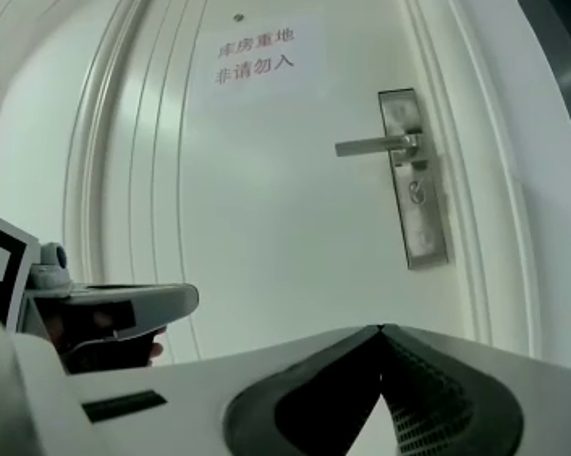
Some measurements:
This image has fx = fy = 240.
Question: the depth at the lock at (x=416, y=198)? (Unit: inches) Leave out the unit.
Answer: 14.2

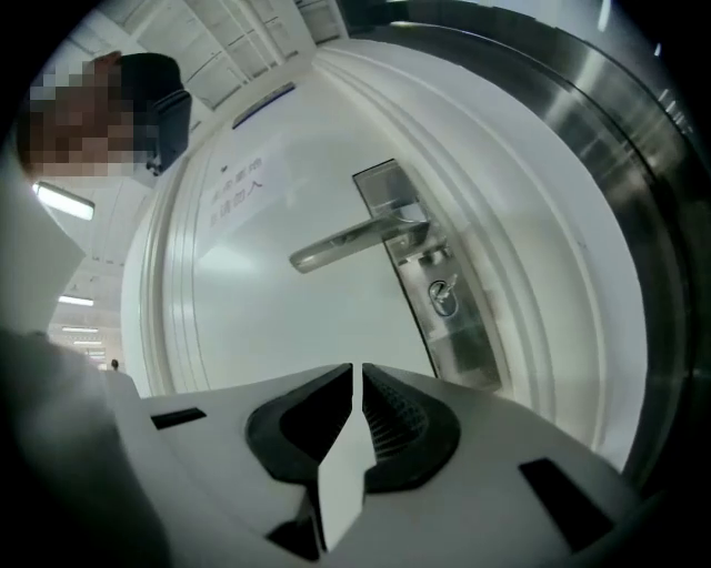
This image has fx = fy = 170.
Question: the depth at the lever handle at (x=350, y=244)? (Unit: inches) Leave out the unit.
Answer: 5.6

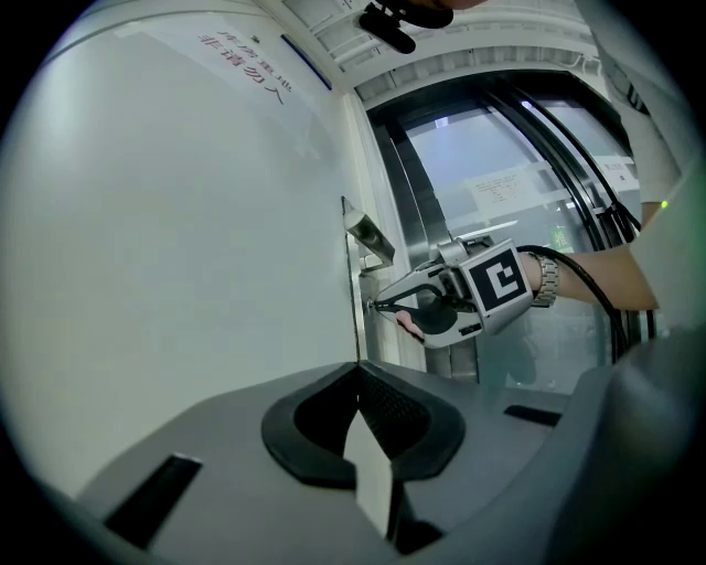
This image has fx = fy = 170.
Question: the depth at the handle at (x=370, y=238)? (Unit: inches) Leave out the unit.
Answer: 7.1

